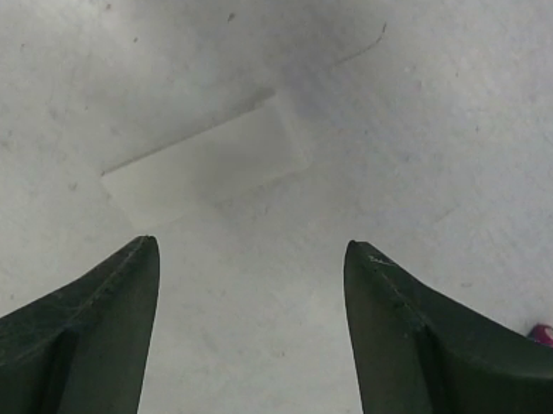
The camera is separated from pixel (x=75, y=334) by 8.4 centimetres.
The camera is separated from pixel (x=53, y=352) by 7.7 centimetres.
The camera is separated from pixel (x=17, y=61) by 15.3 centimetres.
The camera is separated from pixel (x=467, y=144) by 18.0 centimetres.
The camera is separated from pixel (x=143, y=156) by 17.3 centimetres.
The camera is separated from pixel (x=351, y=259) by 14.3 centimetres.
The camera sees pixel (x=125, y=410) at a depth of 11.7 centimetres.
